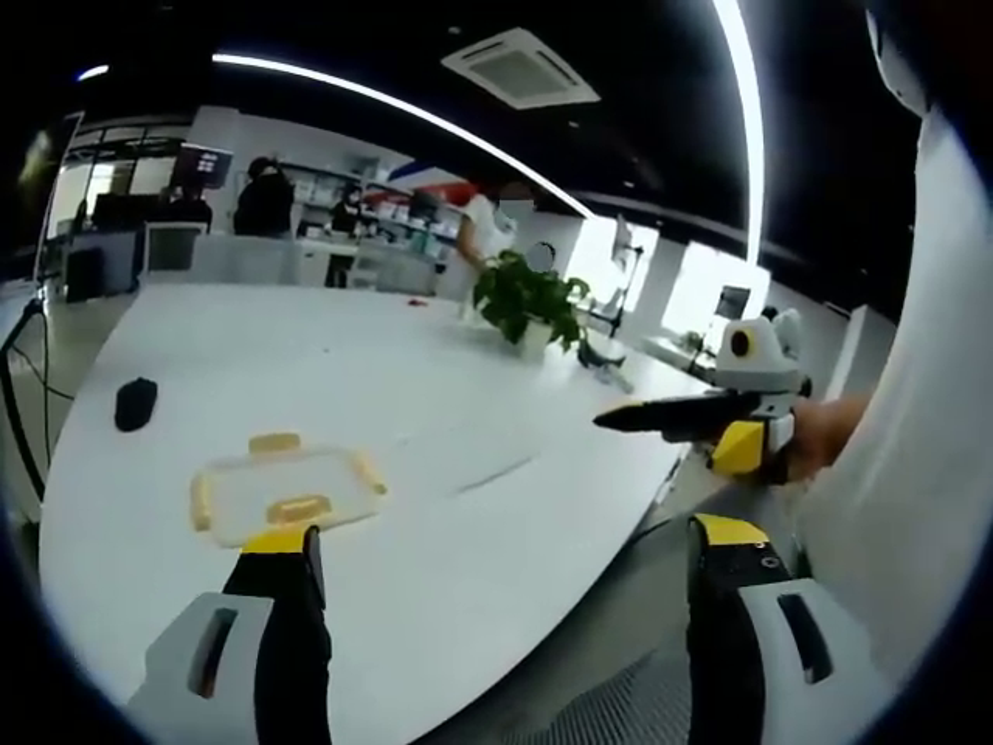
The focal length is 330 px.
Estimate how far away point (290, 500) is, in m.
0.213
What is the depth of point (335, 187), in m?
3.923
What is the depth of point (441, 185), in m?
4.868
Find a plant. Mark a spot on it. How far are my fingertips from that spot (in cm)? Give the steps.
Where the fingertips would meet: at (498, 500), depth ≈ 12.4 cm
Plant: at (512, 295), depth ≈ 90.1 cm
Ahead = object depth − fingertip depth = 90.1 − 12.4 = 77.7 cm
Right of the fingertips ≈ 2.6 cm
Down from the fingertips ≈ -26.7 cm
Distance = √(ahead² + right² + down²) = √(77.7² + 2.6² + (-26.7)²) = 82.2 cm
